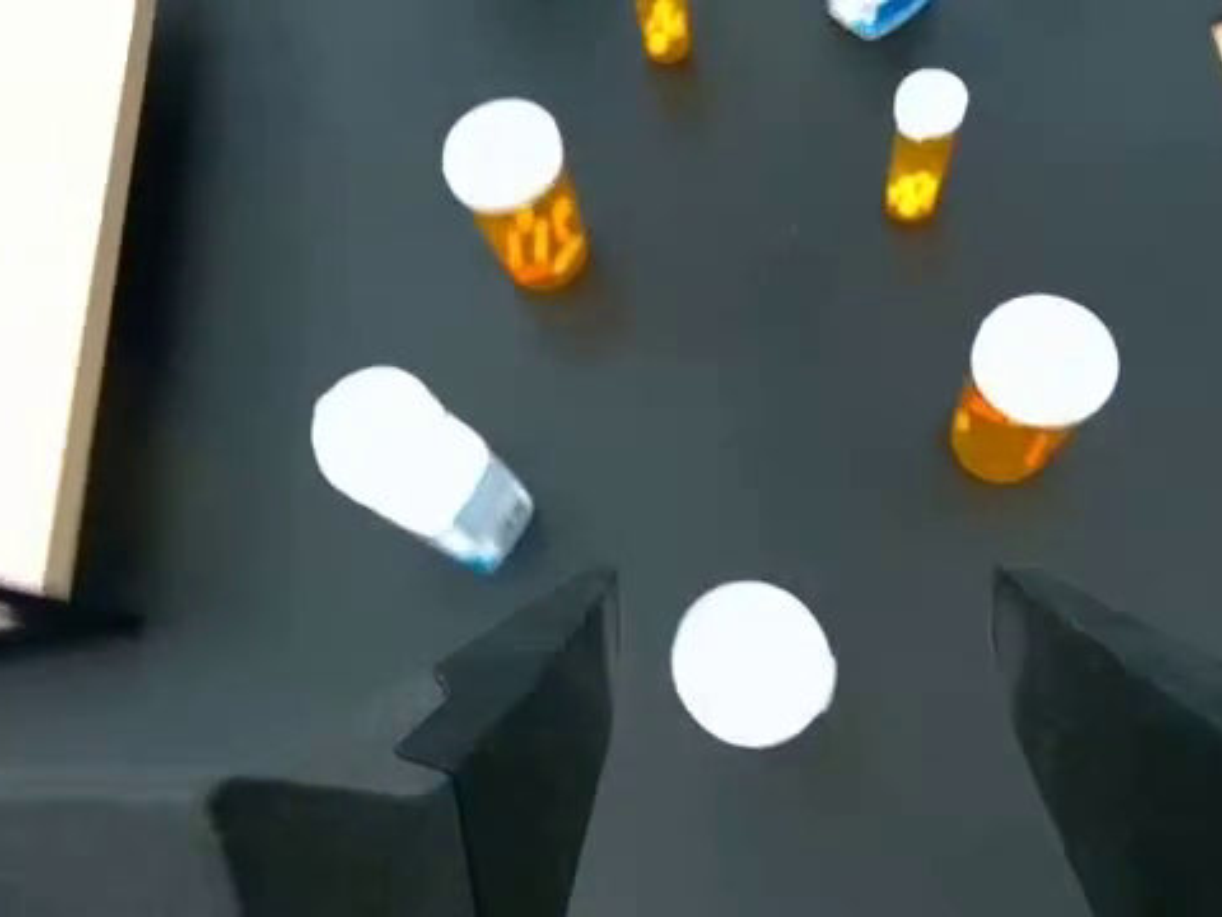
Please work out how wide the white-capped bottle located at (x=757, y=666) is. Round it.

Approximately 5 cm.

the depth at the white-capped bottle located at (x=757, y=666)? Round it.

Approximately 24 cm.

